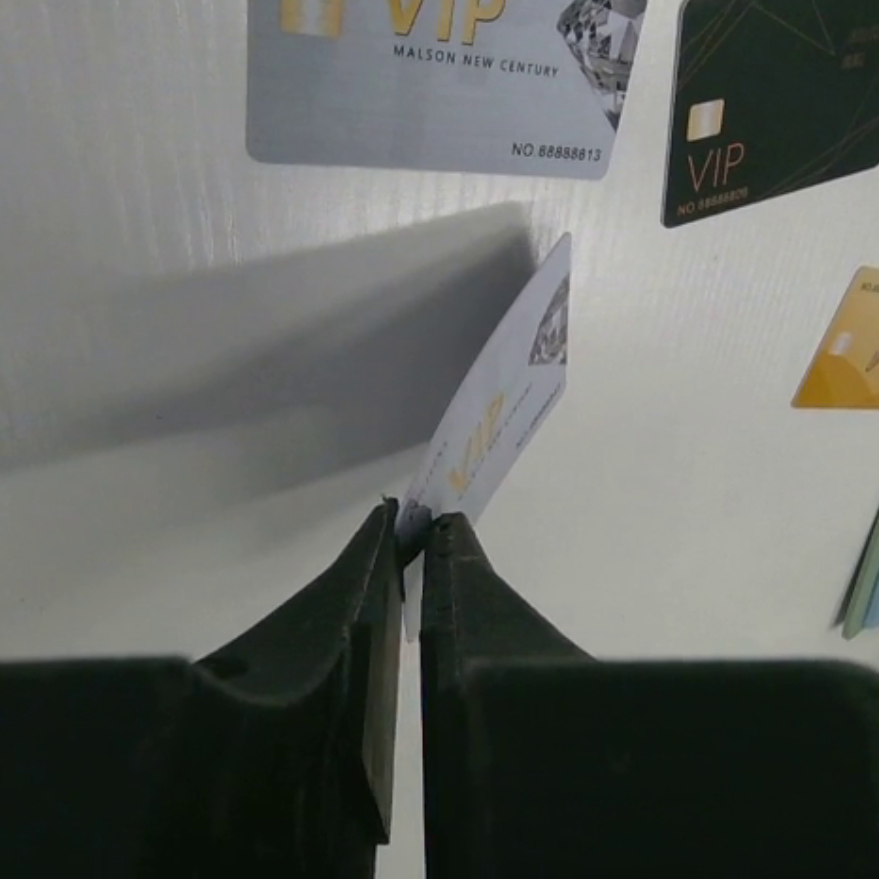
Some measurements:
Tool tip moves 4 cm along its heading. Still short of the silver VIP card at (446, 72) afterwards?
yes
How far do the fingertips need to slide left or right to match up with the silver VIP card at (446, 72)? Tell me briefly.
0.4 cm right, roughly.
